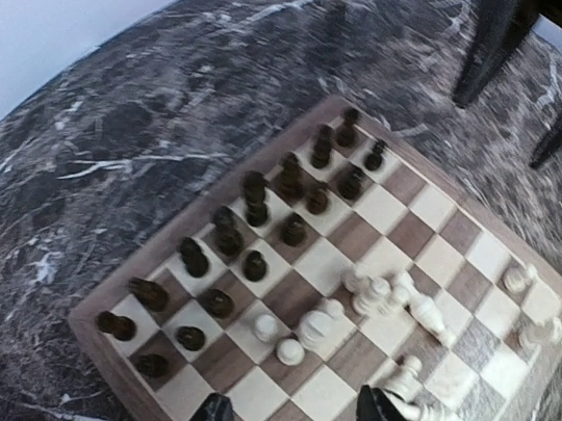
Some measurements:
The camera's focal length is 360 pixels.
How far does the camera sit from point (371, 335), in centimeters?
21.2 cm
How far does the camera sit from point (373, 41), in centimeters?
39.1 cm
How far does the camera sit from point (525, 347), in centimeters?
20.1 cm
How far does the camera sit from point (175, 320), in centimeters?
21.8 cm
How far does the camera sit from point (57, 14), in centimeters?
35.5 cm
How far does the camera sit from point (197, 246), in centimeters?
20.6 cm
